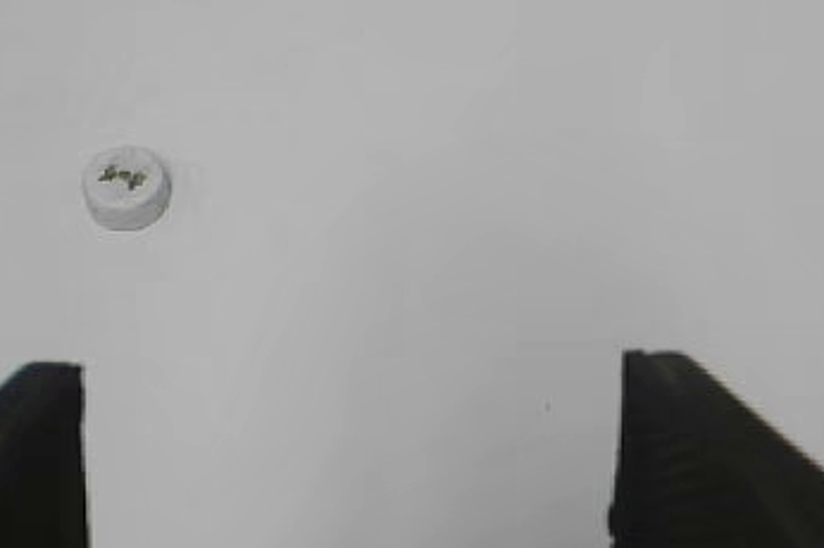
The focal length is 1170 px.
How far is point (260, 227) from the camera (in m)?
0.41
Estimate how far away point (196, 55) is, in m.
0.46
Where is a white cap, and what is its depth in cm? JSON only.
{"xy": [129, 189], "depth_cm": 40.7}
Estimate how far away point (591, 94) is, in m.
0.45
